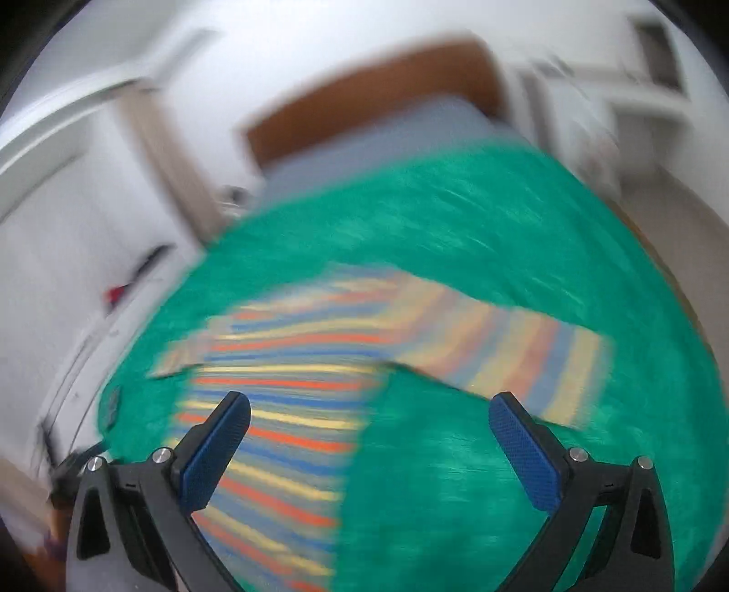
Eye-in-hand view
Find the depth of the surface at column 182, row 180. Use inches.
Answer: around 76.2 in
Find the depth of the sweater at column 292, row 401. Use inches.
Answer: around 12.5 in
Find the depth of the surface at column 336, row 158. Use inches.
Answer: around 51.2 in
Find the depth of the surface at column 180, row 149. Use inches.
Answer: around 72.4 in
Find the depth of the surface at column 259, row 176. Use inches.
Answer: around 72.6 in
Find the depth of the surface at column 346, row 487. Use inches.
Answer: around 8.6 in
